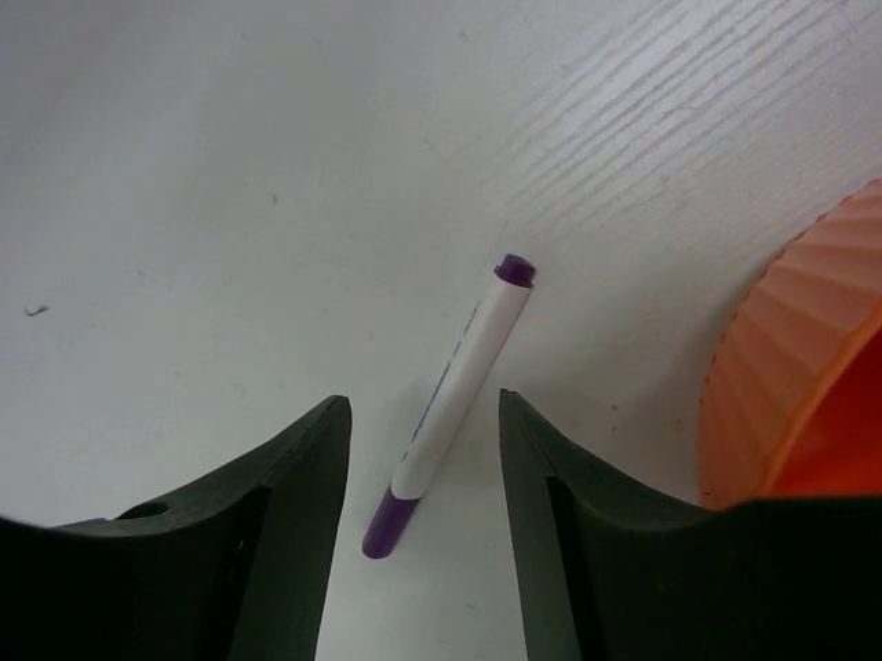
Question: Distance between the purple cap at (393,512) and the lilac pen at (491,322) please
Use m.
Answer: 0.080 m

Question: Teleop here, how wide is the lilac pen at (491,322) so I can set the jaws? Use m.
Answer: 0.013 m

